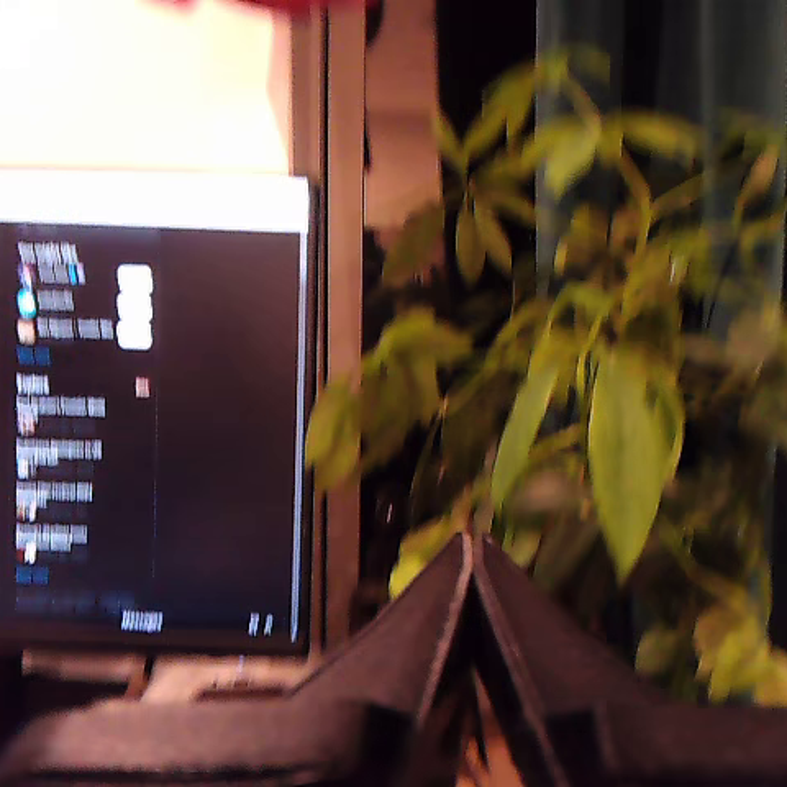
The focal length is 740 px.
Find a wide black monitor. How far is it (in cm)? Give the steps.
Pixel: (118, 356)
Endpoints: (117, 647), (120, 173)
Apparent span = √((120 - 117)² + (647 - 173)²) = 474 px
Actual span ≈ 31.8 cm
Depth = focal length × actual span / apparent span = 740 × 31.8 / 474 = 49.6 cm
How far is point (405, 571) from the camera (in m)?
0.503
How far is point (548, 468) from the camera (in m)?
0.470
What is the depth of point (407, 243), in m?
0.595
